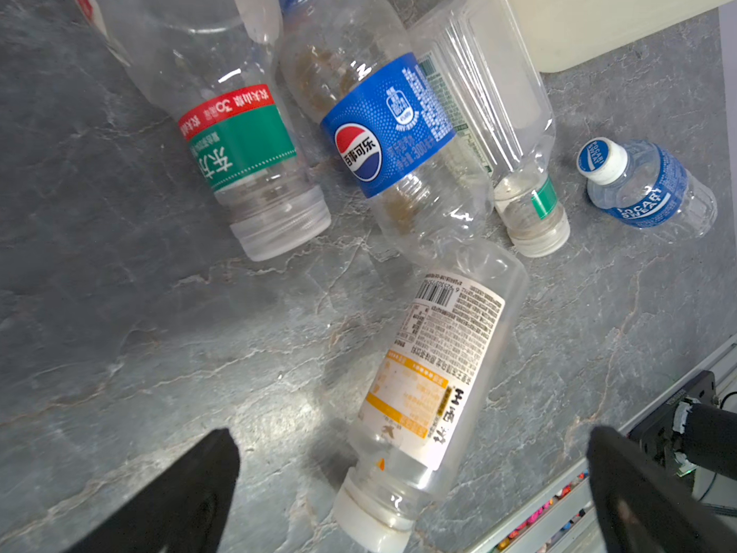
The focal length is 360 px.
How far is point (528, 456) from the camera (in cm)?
28.2
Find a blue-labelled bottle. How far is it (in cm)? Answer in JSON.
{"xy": [642, 186], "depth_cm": 28.2}
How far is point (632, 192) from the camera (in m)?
0.286
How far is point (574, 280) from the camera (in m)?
0.319
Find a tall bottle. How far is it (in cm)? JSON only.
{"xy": [178, 1], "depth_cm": 11.5}
